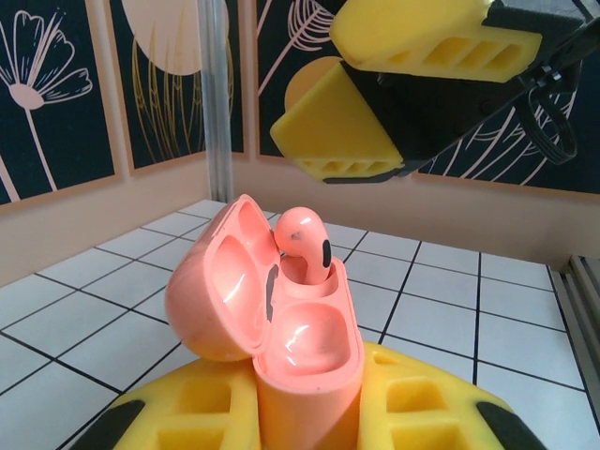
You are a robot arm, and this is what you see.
please estimate depth for the salmon-pink charging case at (309,357)
Round it.
Answer:
approximately 0.07 m
please estimate depth for point (586,146)
Round it.
Answer:
approximately 0.58 m
please estimate depth for point (123,327)
Round it.
Answer:
approximately 0.44 m
